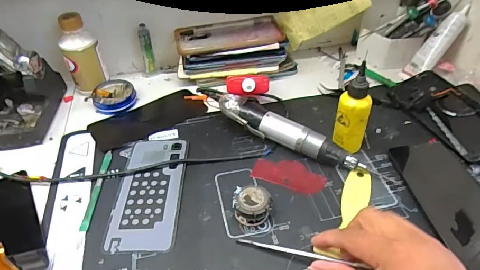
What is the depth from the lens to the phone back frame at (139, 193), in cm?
41.4
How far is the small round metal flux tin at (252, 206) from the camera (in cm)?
37.8
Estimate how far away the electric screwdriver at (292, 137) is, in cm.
44.4
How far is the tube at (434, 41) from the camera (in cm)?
52.5
